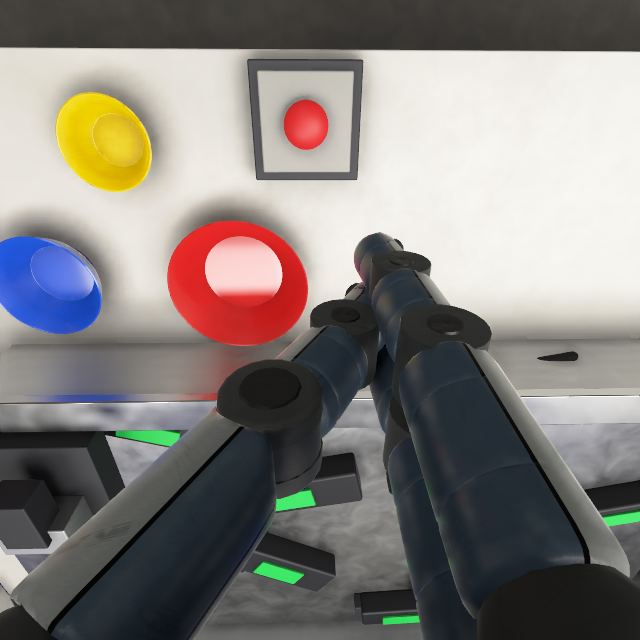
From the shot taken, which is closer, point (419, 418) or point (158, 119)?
point (419, 418)

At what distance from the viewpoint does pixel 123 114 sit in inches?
17.56

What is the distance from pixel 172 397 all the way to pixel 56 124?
1.062 feet

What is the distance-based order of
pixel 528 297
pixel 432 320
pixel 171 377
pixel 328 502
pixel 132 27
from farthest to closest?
pixel 132 27 → pixel 328 502 → pixel 528 297 → pixel 171 377 → pixel 432 320

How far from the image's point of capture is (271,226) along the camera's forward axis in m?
0.53

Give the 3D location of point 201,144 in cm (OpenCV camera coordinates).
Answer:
(-14.1, -21.0, 47.3)

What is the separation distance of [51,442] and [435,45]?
119.3 cm

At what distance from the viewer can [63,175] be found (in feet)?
1.60

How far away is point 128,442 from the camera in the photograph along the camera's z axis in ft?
2.28

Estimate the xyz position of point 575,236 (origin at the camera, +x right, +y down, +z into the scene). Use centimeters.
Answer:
(35.1, -11.5, 54.4)

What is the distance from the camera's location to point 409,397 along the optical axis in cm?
6.9

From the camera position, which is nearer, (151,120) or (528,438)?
(528,438)

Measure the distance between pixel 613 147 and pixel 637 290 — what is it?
0.747 feet

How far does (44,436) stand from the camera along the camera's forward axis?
49.4 cm

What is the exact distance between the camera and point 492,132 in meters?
0.47

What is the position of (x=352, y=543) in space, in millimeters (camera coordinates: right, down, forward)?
(72, 495, 877)

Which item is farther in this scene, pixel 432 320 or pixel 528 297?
pixel 528 297

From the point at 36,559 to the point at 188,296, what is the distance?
20.54 inches

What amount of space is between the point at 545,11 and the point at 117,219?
1.15m

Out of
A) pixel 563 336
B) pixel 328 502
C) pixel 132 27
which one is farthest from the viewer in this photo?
pixel 132 27

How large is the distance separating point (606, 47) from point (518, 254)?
0.91 metres

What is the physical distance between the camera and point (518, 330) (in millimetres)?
622

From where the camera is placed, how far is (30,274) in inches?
21.48
